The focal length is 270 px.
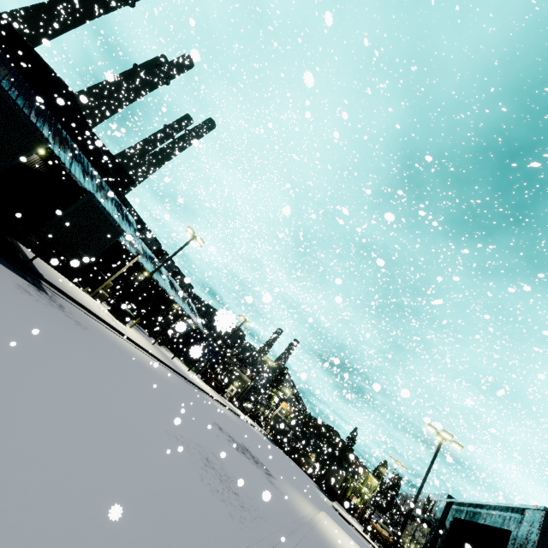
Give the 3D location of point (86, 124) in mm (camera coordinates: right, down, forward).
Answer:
(-16387, -13028, 23891)

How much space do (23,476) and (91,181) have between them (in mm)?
24697

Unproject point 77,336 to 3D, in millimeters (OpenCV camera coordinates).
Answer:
(-7923, 2537, 11047)

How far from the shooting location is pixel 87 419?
623 centimetres

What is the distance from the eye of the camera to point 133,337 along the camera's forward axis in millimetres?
21141

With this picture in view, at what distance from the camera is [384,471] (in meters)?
53.1

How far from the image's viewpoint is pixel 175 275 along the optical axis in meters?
49.5

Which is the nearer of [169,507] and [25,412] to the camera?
[25,412]

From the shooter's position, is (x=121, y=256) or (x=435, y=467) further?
(x=121, y=256)

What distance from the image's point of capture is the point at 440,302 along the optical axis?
646cm

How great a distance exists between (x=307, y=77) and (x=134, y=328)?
31.2 metres

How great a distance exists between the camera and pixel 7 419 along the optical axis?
4309 mm

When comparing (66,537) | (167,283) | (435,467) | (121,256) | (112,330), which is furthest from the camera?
(167,283)

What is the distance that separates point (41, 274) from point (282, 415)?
6151 cm

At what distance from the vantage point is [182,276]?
50844 mm

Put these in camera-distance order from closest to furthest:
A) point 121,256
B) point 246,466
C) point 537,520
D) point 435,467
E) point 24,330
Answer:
point 537,520 → point 24,330 → point 435,467 → point 246,466 → point 121,256

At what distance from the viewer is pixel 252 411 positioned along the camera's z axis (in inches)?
2030

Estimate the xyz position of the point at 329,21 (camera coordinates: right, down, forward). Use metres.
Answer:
(0.76, -3.48, 3.78)

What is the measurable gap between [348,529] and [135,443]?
3234 centimetres

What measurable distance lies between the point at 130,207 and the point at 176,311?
19.4m

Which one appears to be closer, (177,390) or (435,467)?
(435,467)

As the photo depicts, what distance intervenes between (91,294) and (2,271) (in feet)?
49.0

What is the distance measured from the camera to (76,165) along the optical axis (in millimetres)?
21359
